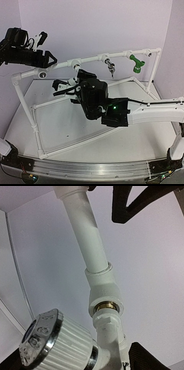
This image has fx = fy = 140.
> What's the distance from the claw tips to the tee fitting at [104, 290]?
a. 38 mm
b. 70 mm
b
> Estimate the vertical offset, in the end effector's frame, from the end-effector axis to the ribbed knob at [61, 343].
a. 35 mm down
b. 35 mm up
b
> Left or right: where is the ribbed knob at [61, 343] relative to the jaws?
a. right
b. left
b
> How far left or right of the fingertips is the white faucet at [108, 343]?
19 mm to the right
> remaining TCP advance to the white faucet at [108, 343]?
5 mm
